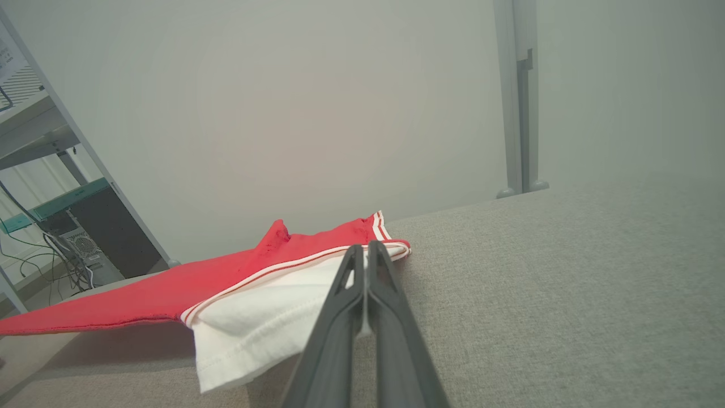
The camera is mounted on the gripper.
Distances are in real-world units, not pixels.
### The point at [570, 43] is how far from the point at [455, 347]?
0.581 meters

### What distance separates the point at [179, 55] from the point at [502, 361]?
0.699 meters

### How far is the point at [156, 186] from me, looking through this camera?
0.660 meters

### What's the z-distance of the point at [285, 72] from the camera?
0.544 meters

